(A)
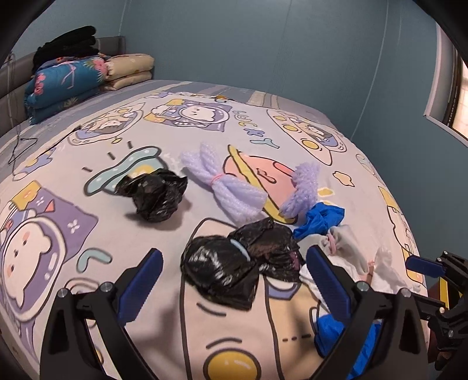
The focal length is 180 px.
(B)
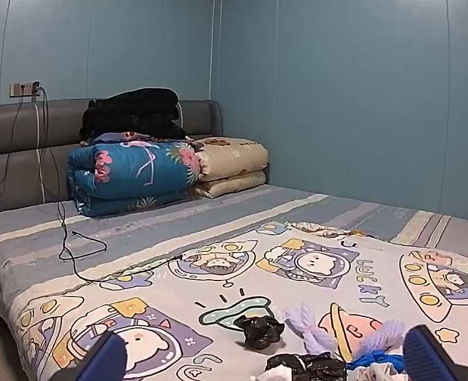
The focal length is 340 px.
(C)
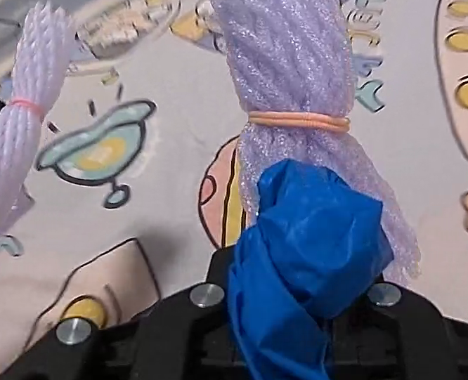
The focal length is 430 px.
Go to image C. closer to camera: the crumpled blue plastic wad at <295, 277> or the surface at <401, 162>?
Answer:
The crumpled blue plastic wad at <295, 277>
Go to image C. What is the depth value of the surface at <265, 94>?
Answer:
12.6 cm
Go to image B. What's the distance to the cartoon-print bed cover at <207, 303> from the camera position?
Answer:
71.6 cm
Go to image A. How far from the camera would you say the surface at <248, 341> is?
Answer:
11.5 cm
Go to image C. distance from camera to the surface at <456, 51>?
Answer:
42.0 cm
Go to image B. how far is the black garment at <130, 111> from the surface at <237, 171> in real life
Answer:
75.2 cm
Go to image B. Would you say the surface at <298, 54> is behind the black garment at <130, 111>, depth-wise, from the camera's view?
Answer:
Yes
